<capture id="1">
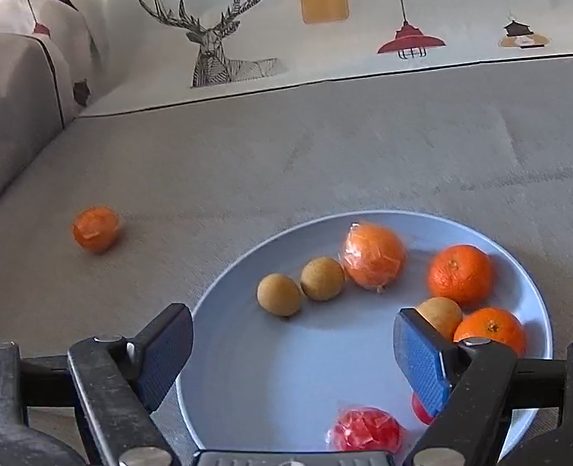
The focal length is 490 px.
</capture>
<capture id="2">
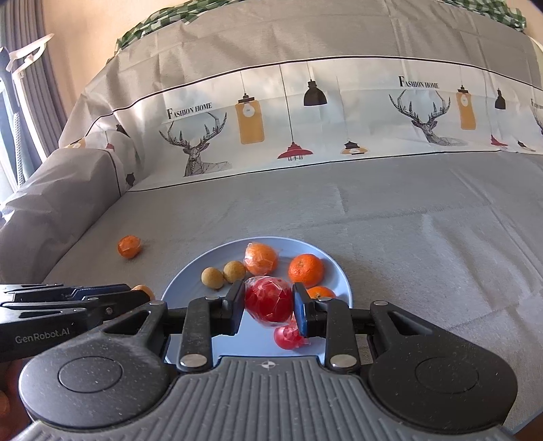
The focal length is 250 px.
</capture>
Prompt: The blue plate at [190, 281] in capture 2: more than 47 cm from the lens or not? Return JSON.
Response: {"value": false}

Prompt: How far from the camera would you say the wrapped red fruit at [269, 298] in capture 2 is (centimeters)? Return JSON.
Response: {"value_cm": 12.5}

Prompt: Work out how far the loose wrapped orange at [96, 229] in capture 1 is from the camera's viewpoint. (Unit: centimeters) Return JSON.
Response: {"value_cm": 37.9}

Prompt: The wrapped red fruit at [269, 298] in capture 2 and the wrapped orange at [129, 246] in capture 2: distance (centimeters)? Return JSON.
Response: {"value_cm": 31.8}

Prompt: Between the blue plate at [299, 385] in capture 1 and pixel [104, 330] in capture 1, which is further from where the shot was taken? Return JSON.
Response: {"value": "pixel [104, 330] in capture 1"}

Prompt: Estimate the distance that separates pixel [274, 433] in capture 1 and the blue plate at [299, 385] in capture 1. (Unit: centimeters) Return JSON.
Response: {"value_cm": 3.1}

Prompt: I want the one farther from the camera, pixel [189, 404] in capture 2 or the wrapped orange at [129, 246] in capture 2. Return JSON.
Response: {"value": "wrapped orange at [129, 246] in capture 2"}

